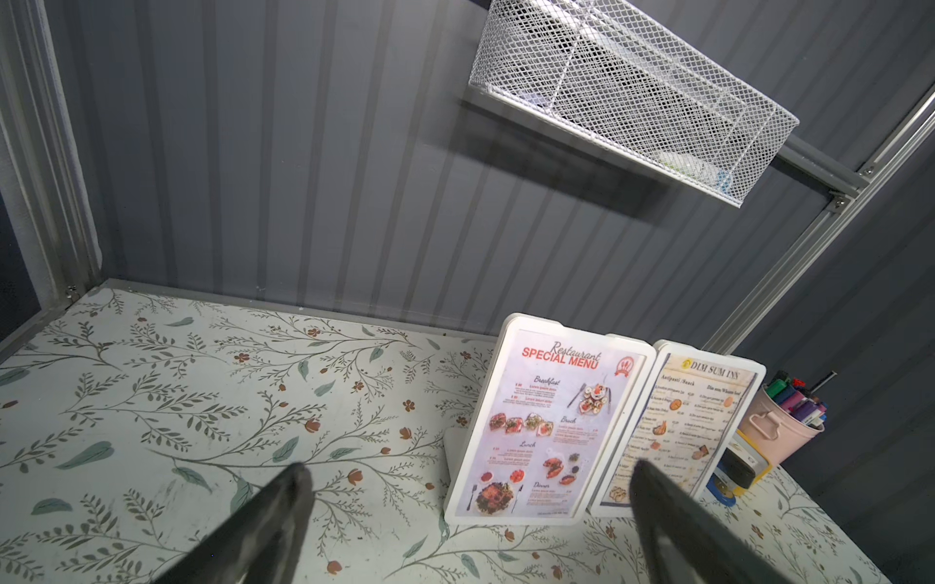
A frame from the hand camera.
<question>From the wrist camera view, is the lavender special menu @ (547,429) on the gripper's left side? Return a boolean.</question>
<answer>false</answer>
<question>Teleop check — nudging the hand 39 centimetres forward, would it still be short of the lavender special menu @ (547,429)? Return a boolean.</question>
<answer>false</answer>
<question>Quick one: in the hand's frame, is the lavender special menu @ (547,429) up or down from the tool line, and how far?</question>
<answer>16.6 centimetres down</answer>
